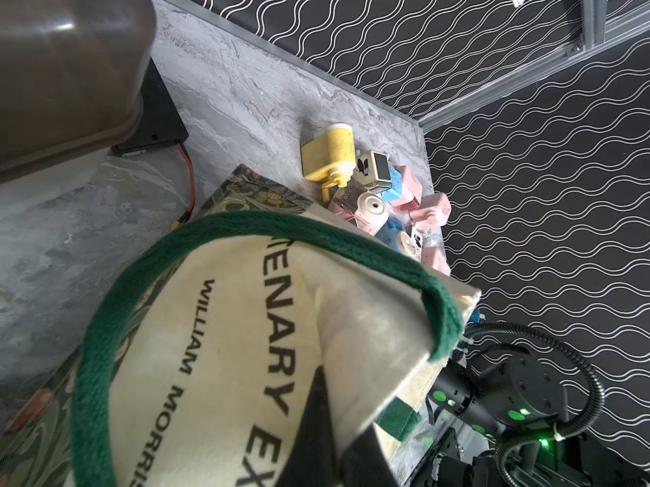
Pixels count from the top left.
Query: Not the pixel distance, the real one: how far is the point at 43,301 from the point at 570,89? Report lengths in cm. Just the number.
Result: 95.4
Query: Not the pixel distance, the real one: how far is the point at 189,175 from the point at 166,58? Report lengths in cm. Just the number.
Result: 13.2
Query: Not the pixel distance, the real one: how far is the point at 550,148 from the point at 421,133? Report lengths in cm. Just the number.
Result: 34.4
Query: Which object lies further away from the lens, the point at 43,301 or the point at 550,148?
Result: point at 550,148
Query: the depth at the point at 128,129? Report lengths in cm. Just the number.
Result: 15.8
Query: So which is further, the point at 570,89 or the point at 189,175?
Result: point at 570,89
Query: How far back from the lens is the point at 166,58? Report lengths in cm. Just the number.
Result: 32.0
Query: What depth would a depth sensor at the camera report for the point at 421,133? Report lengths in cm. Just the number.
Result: 84.0
